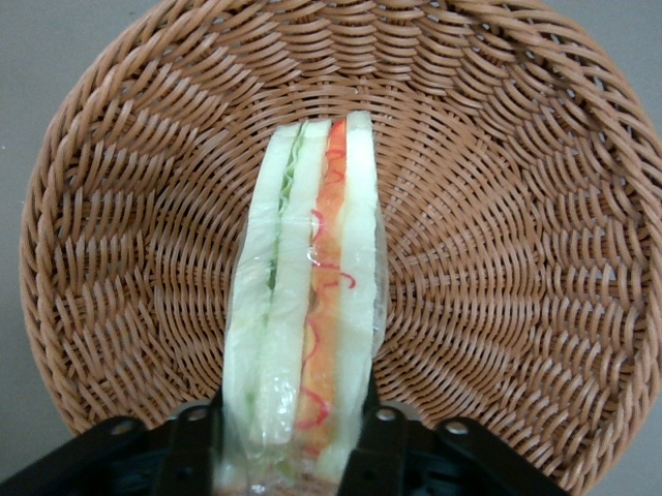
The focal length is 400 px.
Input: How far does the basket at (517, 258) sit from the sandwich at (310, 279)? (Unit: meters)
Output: 0.13 meters.
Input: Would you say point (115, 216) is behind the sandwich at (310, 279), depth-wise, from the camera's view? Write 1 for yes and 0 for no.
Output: 1
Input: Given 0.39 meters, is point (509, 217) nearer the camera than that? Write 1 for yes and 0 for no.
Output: 1
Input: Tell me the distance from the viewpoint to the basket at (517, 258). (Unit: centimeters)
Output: 21 centimeters.
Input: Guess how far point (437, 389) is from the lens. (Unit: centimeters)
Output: 23 centimeters.
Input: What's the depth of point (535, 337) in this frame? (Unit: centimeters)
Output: 22 centimeters.
